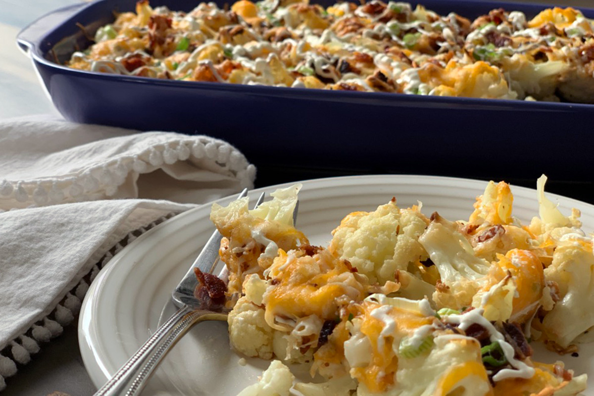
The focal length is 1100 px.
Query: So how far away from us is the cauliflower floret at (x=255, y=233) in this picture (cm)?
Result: 41.3 cm
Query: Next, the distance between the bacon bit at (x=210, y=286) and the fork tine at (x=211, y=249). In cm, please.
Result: 3.1 cm
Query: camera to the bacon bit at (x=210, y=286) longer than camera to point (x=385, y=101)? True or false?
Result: false
